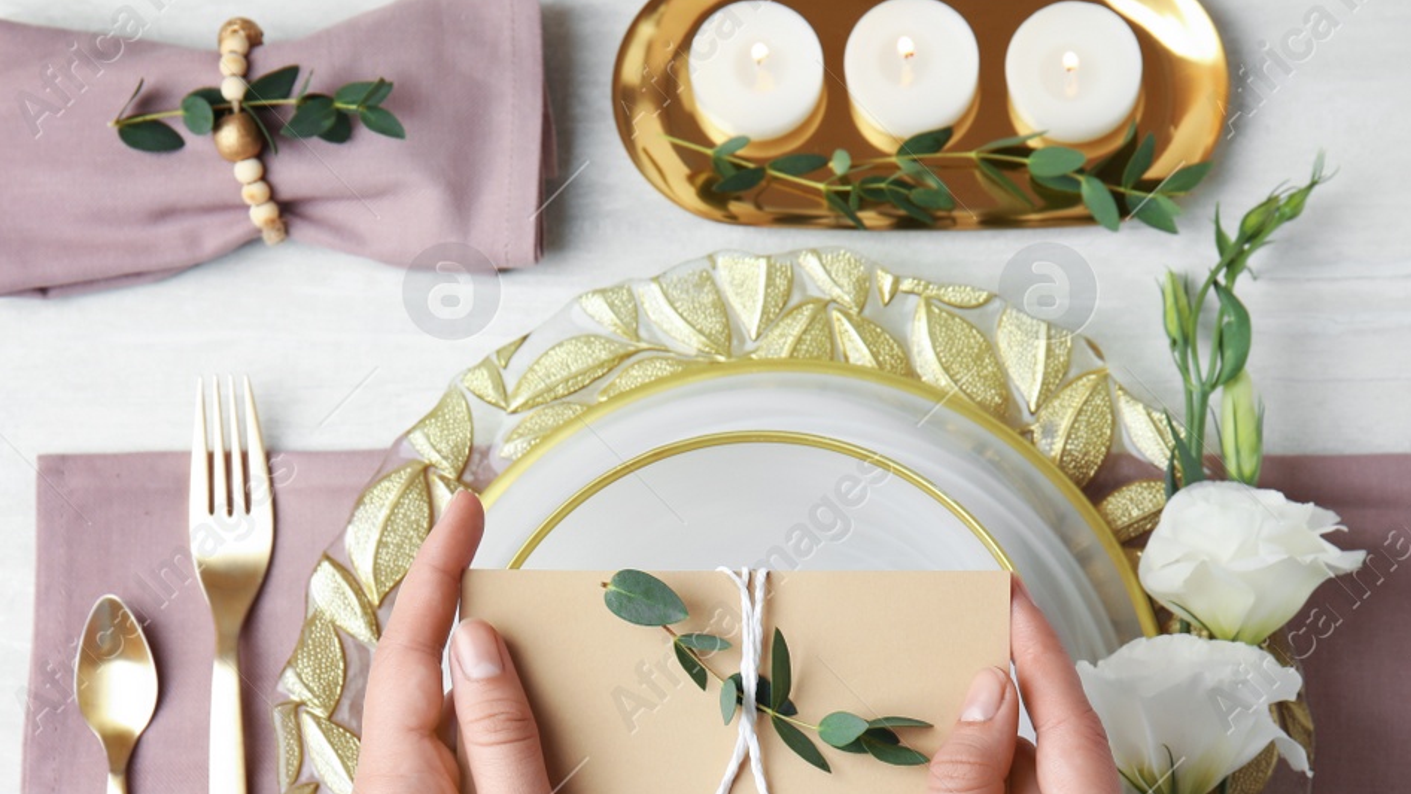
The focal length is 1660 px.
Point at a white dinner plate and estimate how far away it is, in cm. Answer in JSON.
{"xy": [771, 504], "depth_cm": 43.9}
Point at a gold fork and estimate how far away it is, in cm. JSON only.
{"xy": [233, 598], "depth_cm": 49.4}
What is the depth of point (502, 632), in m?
0.372
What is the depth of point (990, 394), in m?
0.456
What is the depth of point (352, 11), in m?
0.532
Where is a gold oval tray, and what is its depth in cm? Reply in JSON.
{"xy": [993, 18], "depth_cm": 51.5}
